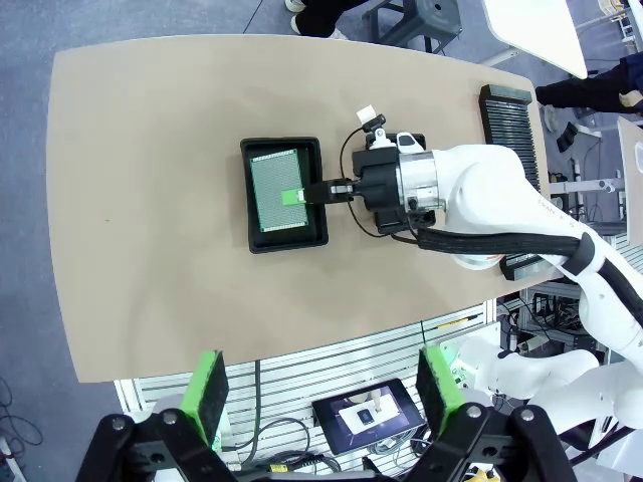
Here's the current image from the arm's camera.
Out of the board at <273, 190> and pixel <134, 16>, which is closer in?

The board at <273, 190>.

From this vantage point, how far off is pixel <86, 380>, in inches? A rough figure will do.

About 20 inches.

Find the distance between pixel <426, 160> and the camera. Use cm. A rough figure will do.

About 47 centimetres.

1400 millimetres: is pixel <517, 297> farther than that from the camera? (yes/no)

Yes.

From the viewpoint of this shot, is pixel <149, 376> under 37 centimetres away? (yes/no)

No.

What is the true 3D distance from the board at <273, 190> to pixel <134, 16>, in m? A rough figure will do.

About 1.36 metres.

